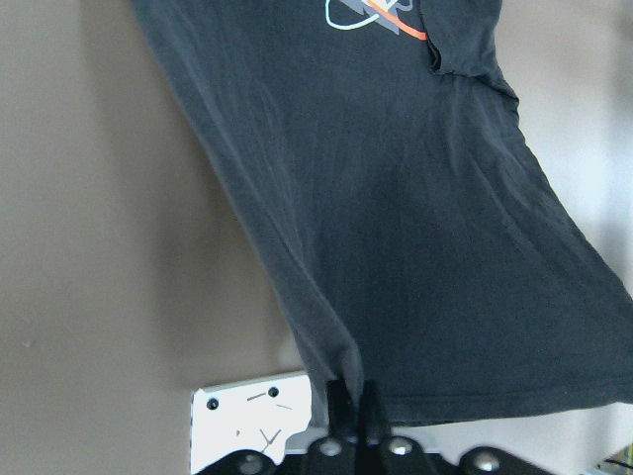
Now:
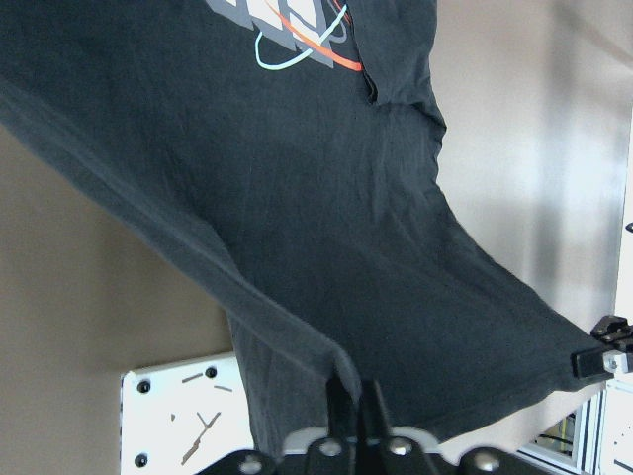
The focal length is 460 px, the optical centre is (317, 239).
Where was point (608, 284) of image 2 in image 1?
out of view
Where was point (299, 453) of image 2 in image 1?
on the gripper
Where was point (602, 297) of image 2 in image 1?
out of view
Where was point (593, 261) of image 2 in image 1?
out of view
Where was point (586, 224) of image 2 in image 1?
out of view
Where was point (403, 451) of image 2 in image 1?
on the gripper
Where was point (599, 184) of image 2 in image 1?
out of view
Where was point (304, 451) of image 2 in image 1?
on the gripper
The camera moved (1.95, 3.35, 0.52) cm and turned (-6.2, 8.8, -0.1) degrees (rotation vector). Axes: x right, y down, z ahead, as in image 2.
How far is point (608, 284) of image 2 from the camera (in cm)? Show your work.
In image 1: out of view, so can't triangulate
Depth by eye ~ 101.9 cm
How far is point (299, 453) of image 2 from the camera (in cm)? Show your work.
In image 1: it moves with the camera, so can't triangulate
Depth by eye ~ 10.5 cm
